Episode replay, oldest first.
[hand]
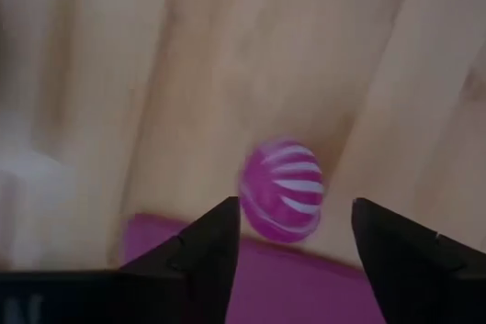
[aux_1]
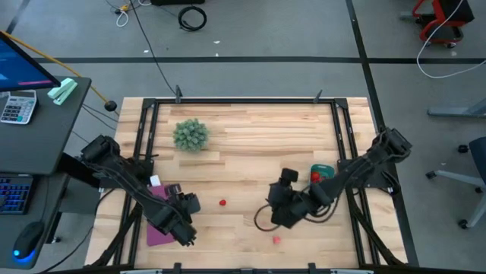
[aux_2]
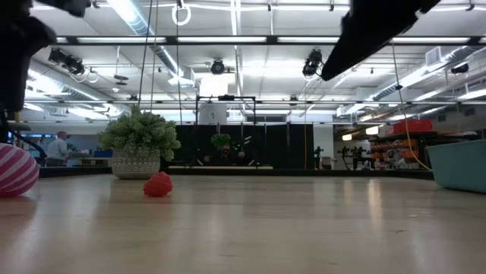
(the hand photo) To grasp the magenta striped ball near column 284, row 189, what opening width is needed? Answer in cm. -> About 4.6 centimetres
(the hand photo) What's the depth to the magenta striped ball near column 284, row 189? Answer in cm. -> About 15.3 centimetres
